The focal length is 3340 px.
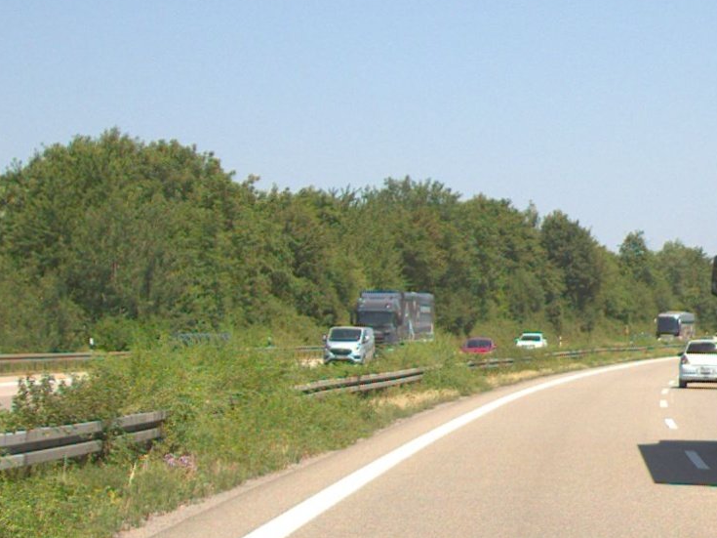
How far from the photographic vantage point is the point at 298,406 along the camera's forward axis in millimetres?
46174

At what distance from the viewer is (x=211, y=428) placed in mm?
39188

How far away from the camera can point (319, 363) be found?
53.7 m

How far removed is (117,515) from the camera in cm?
2613

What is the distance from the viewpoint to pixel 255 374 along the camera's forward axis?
4440 cm

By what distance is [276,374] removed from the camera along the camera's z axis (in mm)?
46925

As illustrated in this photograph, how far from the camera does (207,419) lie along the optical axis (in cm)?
3891
